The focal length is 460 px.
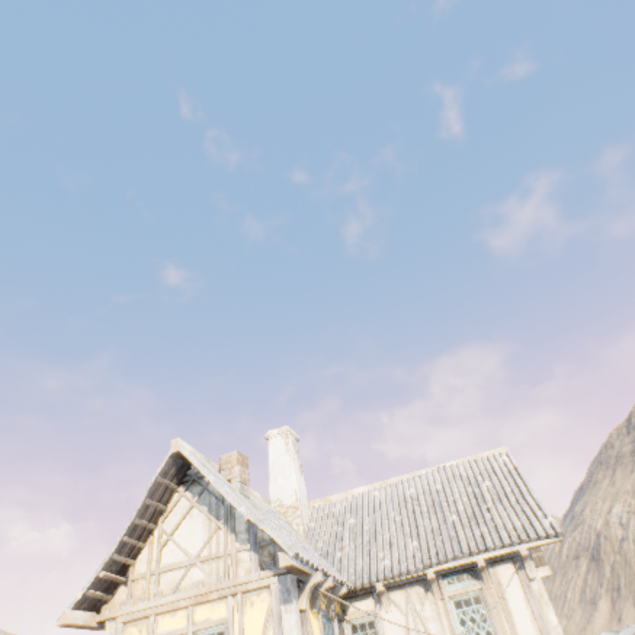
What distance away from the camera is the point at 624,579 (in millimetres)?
56307

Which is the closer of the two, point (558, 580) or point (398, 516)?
point (398, 516)

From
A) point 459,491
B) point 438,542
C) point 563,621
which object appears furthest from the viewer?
point 563,621

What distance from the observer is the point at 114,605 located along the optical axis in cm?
971

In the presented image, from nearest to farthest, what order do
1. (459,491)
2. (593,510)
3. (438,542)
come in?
(438,542), (459,491), (593,510)

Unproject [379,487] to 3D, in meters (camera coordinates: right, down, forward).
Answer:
(1.92, 5.30, 14.33)

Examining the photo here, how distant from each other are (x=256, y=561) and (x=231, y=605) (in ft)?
2.83

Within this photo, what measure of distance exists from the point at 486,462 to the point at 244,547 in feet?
25.1

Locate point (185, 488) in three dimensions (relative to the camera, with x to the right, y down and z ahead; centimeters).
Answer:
(-305, 399, 1072)

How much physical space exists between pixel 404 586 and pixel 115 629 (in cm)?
631

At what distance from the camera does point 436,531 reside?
38.2 feet

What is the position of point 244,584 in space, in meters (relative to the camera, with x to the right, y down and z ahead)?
(-1.42, 5.24, 9.05)

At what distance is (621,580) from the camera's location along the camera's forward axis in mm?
56526

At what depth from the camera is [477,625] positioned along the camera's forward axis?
10019 mm

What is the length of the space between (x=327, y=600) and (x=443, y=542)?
10.1 ft

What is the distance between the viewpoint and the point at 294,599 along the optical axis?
8.74m

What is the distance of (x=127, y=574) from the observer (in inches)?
394

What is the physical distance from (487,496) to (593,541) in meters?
73.1

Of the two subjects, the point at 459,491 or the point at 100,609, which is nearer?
the point at 100,609

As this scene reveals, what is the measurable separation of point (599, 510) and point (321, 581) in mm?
83466

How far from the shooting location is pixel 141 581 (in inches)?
386

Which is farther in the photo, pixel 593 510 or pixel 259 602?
pixel 593 510

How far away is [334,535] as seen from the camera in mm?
13010
